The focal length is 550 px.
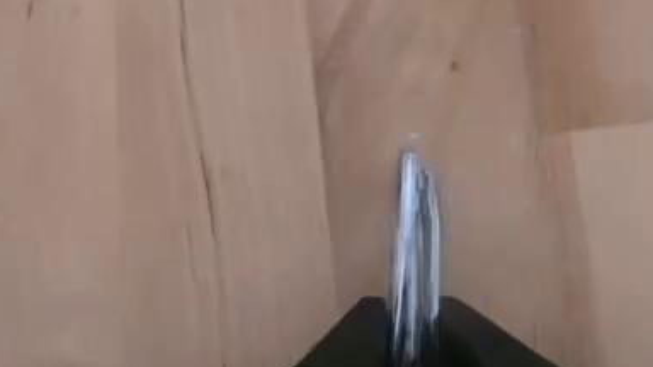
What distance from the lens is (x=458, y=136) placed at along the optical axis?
109 mm

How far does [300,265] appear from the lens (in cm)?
10.9

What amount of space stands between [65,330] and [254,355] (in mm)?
40

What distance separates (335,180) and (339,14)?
3.6 centimetres

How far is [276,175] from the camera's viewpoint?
0.114 meters

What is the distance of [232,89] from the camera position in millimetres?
119

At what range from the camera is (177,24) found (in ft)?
0.410

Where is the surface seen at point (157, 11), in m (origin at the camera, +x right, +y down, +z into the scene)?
(-0.037, -0.037, 0.126)

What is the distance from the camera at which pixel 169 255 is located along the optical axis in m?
0.114

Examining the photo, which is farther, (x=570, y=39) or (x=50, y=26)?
(x=50, y=26)

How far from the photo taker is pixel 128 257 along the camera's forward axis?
0.379 ft

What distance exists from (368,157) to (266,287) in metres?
0.033

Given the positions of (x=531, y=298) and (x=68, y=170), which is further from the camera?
(x=68, y=170)

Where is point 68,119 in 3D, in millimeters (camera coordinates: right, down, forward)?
(-55, -13, 125)

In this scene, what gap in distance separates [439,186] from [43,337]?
0.086m

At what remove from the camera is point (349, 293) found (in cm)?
10.6

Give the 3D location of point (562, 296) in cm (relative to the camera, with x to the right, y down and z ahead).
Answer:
(4.4, 2.1, 9.9)

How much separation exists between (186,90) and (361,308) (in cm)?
6.0

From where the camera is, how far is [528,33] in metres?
0.111

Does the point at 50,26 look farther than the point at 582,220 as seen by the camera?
Yes

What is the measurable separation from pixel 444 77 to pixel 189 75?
54mm
